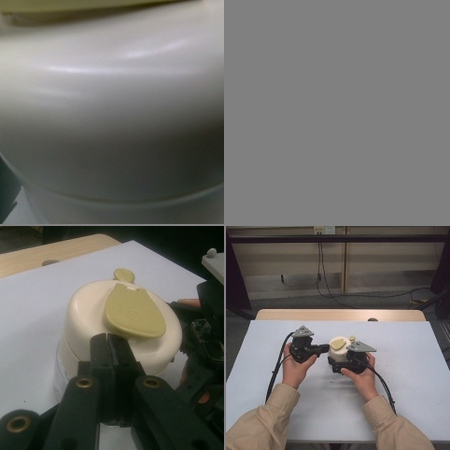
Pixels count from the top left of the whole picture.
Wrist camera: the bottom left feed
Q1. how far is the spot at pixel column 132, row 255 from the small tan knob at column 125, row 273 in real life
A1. Close to 33.8 centimetres.

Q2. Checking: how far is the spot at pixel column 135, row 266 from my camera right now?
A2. Around 44.3 centimetres.

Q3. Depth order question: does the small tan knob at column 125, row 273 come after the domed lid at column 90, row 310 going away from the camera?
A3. Yes

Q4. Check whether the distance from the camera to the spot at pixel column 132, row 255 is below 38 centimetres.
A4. No

